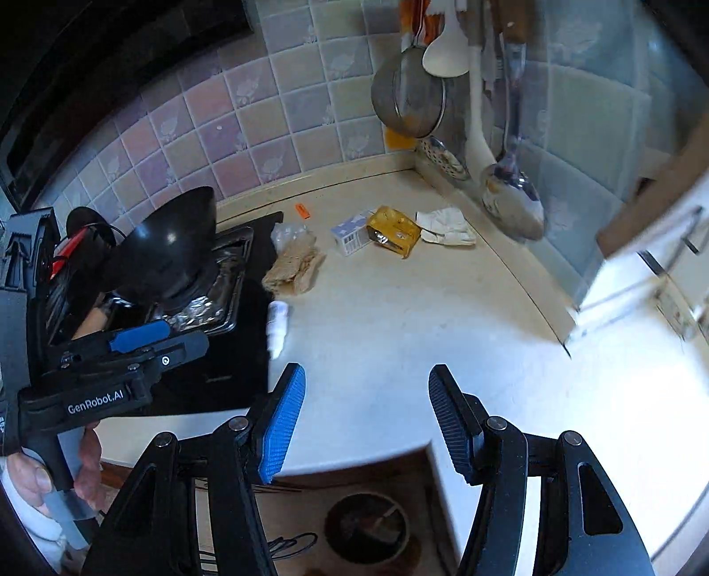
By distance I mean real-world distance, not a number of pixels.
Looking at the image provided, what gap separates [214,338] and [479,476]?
38.1 cm

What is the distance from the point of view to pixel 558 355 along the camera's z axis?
271 mm

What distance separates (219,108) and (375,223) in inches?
18.91

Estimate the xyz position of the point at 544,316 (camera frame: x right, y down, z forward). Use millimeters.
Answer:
(241, 22, 305)

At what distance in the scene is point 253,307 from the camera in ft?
1.256

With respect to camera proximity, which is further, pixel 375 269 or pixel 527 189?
pixel 375 269

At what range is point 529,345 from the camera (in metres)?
0.288

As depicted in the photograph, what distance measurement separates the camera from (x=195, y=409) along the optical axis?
0.281 metres

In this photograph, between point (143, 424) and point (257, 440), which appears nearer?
point (257, 440)

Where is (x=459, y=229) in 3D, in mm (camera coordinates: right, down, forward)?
(160, -116, 426)

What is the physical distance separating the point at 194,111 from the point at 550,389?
2.754 feet

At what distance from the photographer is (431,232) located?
0.437 m

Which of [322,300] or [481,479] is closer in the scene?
[481,479]

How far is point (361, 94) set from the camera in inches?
19.61

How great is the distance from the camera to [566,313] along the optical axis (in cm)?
26.3

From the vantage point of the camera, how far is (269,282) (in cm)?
40.0

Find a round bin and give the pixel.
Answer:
(368, 527)

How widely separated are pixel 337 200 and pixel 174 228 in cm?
35.1
